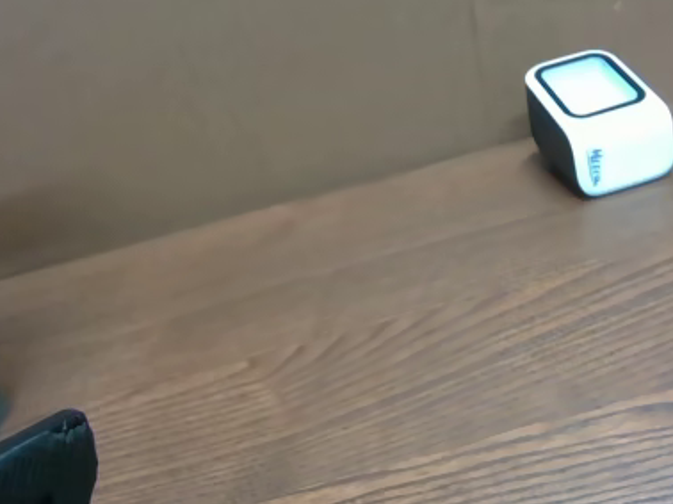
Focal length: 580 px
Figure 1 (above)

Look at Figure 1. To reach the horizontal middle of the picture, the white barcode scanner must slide left.
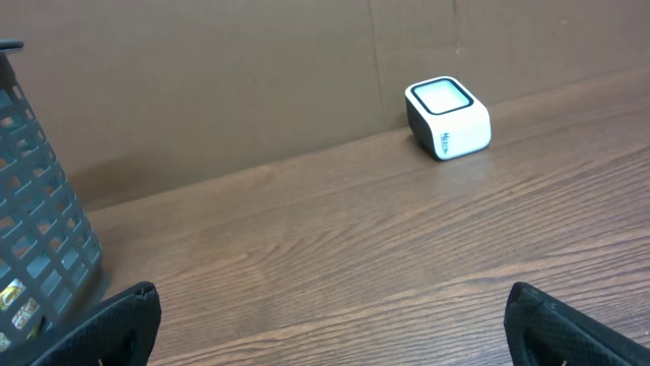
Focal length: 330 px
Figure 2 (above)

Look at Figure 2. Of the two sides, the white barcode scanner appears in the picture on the right.
